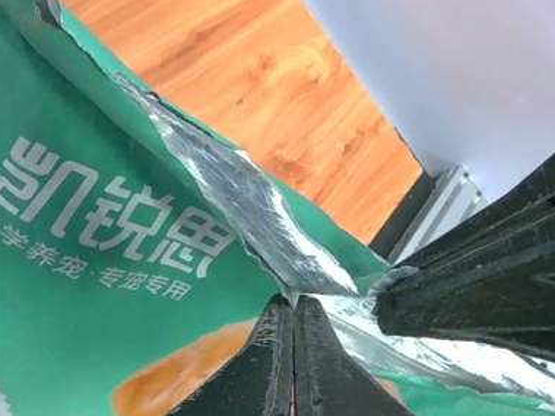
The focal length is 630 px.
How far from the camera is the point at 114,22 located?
1.748 feet

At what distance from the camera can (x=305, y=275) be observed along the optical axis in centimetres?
14.6

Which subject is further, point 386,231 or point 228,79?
point 386,231

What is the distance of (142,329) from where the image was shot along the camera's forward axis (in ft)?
0.594

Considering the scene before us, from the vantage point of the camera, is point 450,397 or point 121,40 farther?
point 121,40

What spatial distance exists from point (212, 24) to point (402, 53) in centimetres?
24.0

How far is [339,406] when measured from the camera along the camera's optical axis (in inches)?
3.28

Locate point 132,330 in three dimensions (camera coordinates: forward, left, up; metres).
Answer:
(0.182, 0.042, -0.035)

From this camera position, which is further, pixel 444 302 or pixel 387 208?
pixel 387 208

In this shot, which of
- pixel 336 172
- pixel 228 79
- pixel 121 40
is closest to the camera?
pixel 121 40

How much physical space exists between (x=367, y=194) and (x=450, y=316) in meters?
0.508

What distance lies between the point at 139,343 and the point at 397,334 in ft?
0.250

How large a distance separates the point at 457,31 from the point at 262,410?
0.655 m

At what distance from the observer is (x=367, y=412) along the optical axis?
0.081m

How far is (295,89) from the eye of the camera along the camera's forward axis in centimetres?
63.6

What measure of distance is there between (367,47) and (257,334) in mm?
672

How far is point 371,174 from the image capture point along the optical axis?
669 mm

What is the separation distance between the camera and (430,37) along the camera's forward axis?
69.2 cm

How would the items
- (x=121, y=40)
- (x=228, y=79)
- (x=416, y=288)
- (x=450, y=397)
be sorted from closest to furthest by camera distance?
1. (x=416, y=288)
2. (x=450, y=397)
3. (x=121, y=40)
4. (x=228, y=79)

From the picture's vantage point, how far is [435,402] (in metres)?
0.170

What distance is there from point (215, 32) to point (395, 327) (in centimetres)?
49.0

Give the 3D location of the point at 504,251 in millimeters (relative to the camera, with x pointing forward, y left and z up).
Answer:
(143, -52, -10)

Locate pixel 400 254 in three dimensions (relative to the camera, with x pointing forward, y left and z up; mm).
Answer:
(667, -132, -50)
